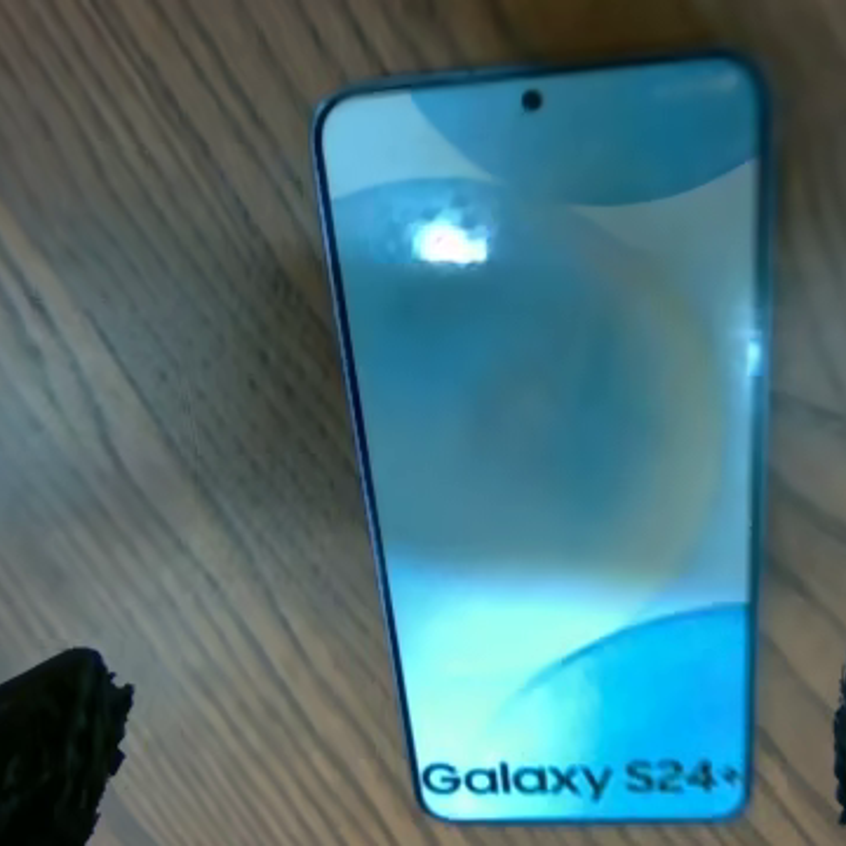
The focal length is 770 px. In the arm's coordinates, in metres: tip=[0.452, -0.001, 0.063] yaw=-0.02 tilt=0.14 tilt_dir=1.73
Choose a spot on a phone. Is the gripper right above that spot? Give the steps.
Phone: at (546, 210)
Going straight down, the gripper lands at: (492, 507)
Error right in the image ≈ 0.009 m
Error up in the image ≈ 0.056 m
Image right, in the arm's axes = (cos(yaw), sin(yaw)) = (cos(-0.02), sin(-0.02)) = (1.000, -0.020)
Image up, in the arm's axes = (-sin(yaw), cos(yaw)) = (0.020, 1.000)
Move = error right * image right + error up * image up = 0.009 * (1.000, -0.020) + 0.056 * (0.020, 1.000) = (0.010, 0.056) m
New position = tip + move = (0.452, -0.001) + (0.010, 0.056) = (0.462, 0.055) m
Distance to move = sqrt(0.010^2 + 0.056^2) = 0.057 m
Lined up (within 0.02 m)? 0.057 >= 0.02, so no
